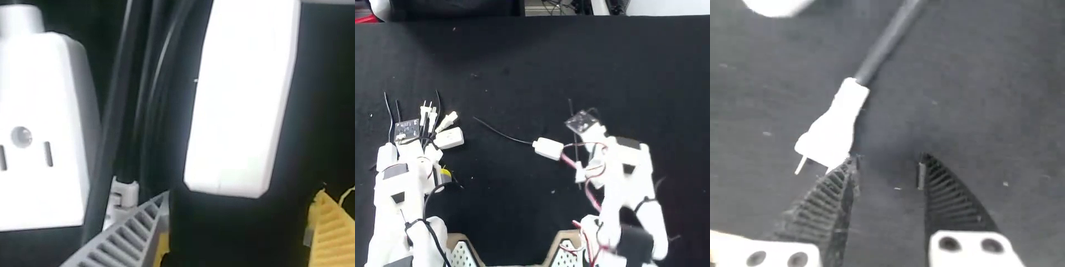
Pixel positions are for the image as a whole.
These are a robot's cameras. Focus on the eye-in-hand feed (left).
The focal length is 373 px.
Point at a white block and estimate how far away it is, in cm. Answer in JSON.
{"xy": [239, 90], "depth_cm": 8.2}
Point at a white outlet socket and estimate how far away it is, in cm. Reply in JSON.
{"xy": [25, 140], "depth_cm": 9.4}
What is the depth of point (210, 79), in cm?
8.2
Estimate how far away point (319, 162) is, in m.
0.120
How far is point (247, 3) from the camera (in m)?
0.080
